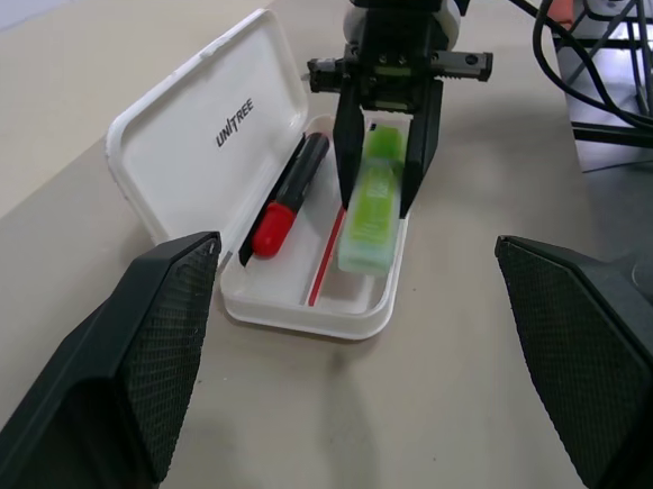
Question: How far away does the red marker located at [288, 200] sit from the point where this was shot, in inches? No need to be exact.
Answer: The camera is 11 inches from the red marker located at [288, 200].

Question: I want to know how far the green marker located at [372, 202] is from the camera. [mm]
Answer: Maybe 223 millimetres.

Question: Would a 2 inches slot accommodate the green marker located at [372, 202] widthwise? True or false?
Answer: True

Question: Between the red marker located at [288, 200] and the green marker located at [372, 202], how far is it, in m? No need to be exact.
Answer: Around 0.07 metres, point to point.

